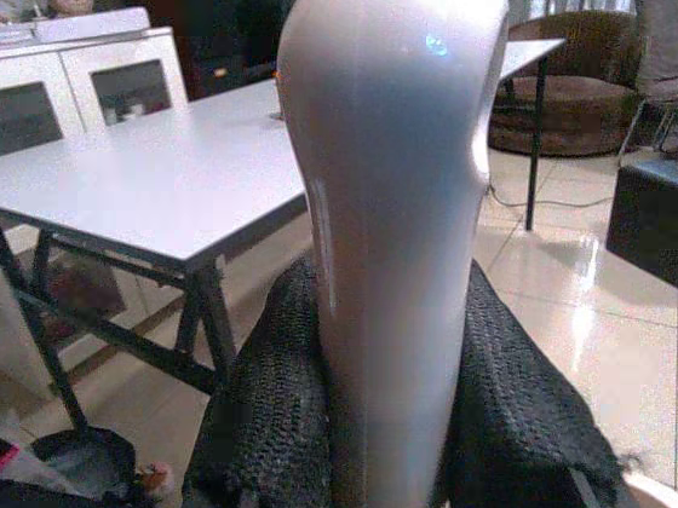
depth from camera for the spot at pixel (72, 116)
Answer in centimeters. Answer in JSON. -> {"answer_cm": 116.8}
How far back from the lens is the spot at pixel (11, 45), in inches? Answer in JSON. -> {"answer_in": 41.1}
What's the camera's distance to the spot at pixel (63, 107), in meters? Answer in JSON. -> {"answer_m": 1.146}
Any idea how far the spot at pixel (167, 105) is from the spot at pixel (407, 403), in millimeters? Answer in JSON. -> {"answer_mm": 1462}
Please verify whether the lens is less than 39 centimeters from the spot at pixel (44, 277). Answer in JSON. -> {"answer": false}
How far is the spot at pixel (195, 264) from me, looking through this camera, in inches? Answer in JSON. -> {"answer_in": 17.3}
